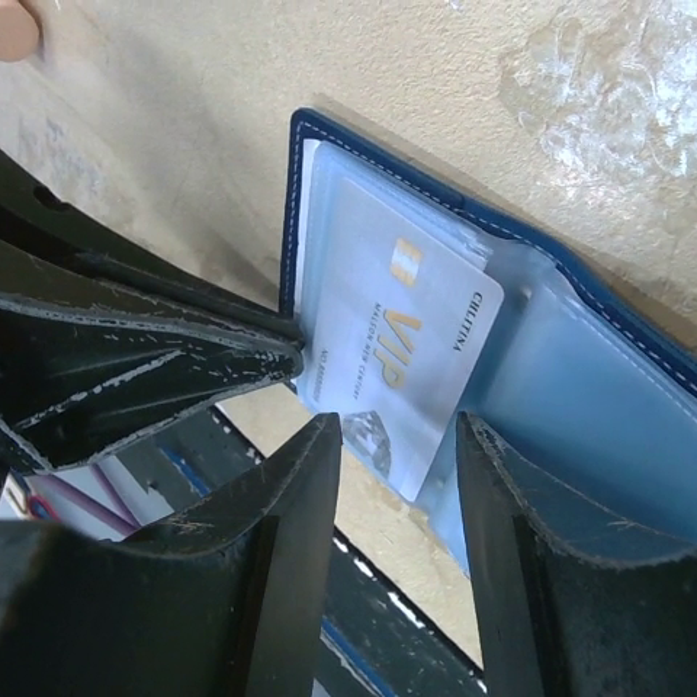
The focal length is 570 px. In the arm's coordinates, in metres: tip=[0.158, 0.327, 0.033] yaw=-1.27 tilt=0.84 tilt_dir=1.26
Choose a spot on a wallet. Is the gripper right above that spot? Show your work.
Wallet: pixel (439, 308)
Going straight down, the gripper lands at: (425, 408)
Gap right in the picture ≈ 0.005 m
Gap up in the picture ≈ 0.031 m
Picture right, in the arm's axes = (cos(yaw), sin(yaw)) = (cos(-1.27), sin(-1.27)) = (0.296, -0.955)
Picture up, in the arm's axes = (-sin(yaw), cos(yaw)) = (0.955, 0.296)
Move = gap right × picture right + gap up × picture up = 0.005 × (0.296, -0.955) + 0.031 × (0.955, 0.296) = (0.031, 0.004) m
New position = tip + move = (0.158, 0.327) + (0.031, 0.004) = (0.189, 0.331) m
Length of the move = √(0.031² + 0.004²) = 0.031 m
Lined up (within 0.02 m)? 0.031 ≥ 0.02, so no
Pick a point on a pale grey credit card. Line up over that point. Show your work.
Pale grey credit card: pixel (407, 308)
Going straight down, the gripper lands at: (425, 408)
Gap right in the picture ≈ -0.005 m
Gap up in the picture ≈ 0.029 m
Picture right, in the arm's axes = (cos(yaw), sin(yaw)) = (cos(-1.27), sin(-1.27)) = (0.296, -0.955)
Picture up, in the arm's axes = (-sin(yaw), cos(yaw)) = (0.955, 0.296)
Move = gap right × picture right + gap up × picture up = -0.005 × (0.296, -0.955) + 0.029 × (0.955, 0.296) = (0.026, 0.013) m
New position = tip + move = (0.158, 0.327) + (0.026, 0.013) = (0.184, 0.340) m
Length of the move = √(0.026² + 0.013²) = 0.029 m
Lined up before moving (within 0.02 m)? 0.029 ≥ 0.02, so no
